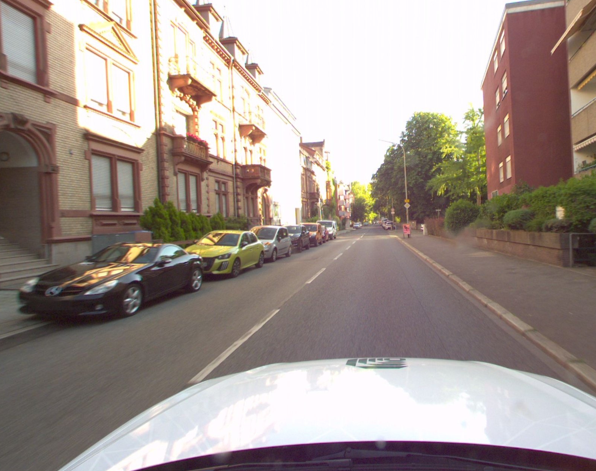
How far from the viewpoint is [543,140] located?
19.5m

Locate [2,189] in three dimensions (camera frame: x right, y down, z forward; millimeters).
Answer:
(-8893, -1471, 13411)

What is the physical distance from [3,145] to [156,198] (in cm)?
587

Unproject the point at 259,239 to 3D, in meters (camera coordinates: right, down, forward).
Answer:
(-1.37, 0.14, 15.09)

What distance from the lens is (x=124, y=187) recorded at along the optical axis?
16.7 metres

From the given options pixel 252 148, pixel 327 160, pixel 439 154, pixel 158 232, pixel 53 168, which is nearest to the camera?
pixel 53 168

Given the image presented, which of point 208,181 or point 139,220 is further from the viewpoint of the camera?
point 208,181

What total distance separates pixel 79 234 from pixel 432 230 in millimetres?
24790

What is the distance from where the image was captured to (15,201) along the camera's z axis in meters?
13.3

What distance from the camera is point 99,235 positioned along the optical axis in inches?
522

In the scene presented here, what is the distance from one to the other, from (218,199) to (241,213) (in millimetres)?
2361

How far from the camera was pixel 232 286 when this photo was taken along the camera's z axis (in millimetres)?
10232

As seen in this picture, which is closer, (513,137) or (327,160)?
(513,137)

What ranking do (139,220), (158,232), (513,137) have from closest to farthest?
(158,232), (139,220), (513,137)

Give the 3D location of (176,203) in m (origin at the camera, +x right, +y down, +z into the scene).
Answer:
(-5.71, -1.59, 19.53)

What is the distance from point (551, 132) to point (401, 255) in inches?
514

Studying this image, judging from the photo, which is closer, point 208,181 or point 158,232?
point 158,232

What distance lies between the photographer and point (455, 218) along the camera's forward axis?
21.1 meters

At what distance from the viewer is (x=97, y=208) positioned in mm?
15297

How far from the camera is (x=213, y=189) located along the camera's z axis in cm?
2420

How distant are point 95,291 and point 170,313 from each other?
1298 millimetres

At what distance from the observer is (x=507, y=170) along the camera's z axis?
22.9 meters

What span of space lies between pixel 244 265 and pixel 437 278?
668cm
